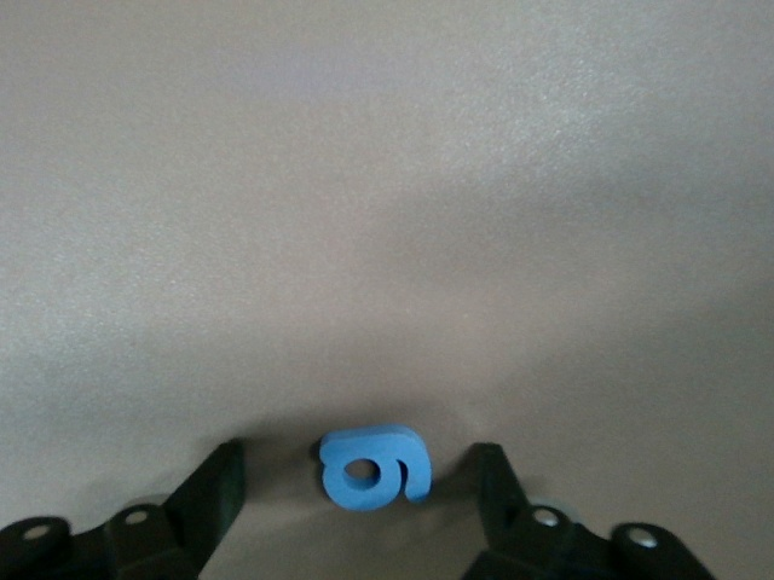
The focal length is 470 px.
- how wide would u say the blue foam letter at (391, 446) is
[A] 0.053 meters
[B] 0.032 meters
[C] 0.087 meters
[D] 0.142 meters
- B
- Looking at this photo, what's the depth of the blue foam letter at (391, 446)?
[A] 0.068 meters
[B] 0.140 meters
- B
